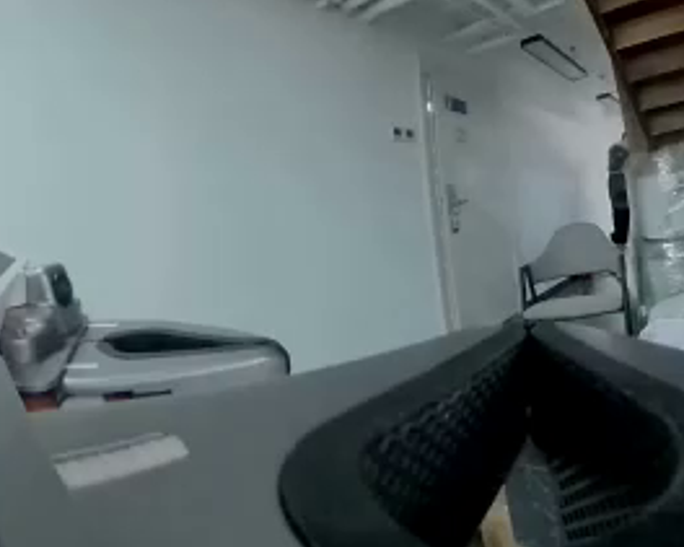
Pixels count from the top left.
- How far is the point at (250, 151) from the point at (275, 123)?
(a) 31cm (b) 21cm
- b
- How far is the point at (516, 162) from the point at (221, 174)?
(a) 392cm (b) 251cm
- b
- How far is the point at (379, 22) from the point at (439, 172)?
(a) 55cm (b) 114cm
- b
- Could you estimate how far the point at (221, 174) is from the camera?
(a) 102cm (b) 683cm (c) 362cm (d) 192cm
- d
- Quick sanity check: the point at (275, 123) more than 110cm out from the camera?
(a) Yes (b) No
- a
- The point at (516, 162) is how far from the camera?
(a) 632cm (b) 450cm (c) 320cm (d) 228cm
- c
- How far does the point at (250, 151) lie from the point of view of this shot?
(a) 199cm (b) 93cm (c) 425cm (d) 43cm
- a
